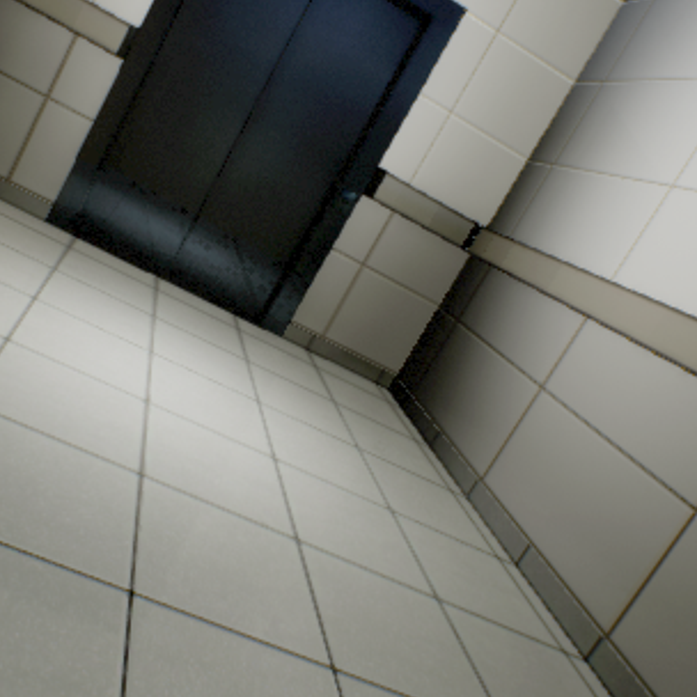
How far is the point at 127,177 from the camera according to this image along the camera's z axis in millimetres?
3975

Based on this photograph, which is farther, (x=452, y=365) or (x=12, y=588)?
(x=452, y=365)

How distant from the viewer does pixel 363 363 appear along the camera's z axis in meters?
4.56

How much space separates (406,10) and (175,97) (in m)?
1.37

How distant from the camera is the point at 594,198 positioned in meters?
3.64

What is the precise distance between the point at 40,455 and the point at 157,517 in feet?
1.10

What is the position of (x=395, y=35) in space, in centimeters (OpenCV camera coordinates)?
(25, -178, 407)

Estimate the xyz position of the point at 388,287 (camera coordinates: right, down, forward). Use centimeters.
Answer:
(22, -38, 445)

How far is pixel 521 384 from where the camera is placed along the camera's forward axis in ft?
11.5

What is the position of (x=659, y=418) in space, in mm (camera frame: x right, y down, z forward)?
(1068, 229, 2746)

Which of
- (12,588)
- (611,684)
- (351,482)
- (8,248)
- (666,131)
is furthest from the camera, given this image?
(666,131)

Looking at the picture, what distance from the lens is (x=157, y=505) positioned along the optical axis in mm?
1905

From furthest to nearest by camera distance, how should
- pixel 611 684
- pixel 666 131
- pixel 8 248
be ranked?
pixel 666 131 > pixel 8 248 > pixel 611 684

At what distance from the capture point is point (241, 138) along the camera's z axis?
406 cm

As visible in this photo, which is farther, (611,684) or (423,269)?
(423,269)

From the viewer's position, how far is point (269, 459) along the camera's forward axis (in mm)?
2602

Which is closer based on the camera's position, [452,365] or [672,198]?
[672,198]

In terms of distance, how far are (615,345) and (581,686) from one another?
130 cm

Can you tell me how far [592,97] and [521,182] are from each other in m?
0.58

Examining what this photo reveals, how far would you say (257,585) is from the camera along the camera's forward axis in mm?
1846

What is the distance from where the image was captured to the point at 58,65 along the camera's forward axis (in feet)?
11.8

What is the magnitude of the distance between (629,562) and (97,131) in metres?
3.14

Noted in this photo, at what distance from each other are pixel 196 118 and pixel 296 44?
0.69 metres
